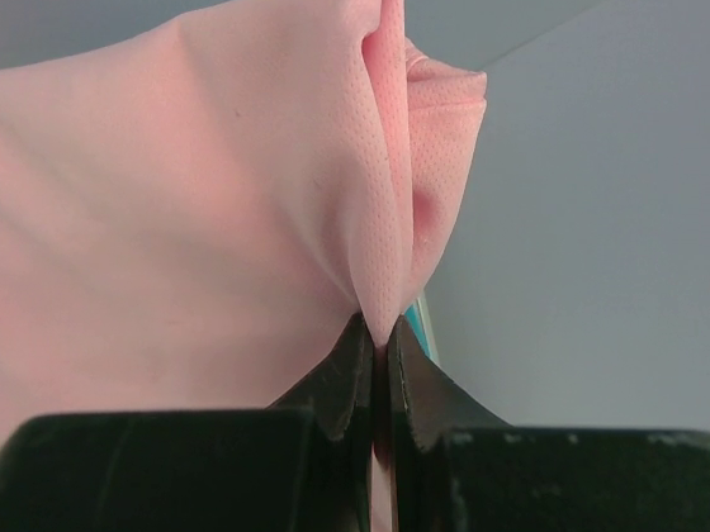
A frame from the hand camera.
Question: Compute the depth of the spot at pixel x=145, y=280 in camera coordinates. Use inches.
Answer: 6.4 in

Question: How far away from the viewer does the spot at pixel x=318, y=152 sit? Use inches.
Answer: 4.8 in

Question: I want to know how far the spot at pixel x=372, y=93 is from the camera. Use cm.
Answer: 11.3 cm

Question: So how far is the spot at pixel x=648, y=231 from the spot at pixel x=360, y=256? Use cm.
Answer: 26.2 cm

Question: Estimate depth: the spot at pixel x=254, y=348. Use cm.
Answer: 16.2 cm

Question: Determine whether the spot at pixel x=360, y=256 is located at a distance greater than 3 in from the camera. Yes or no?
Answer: Yes

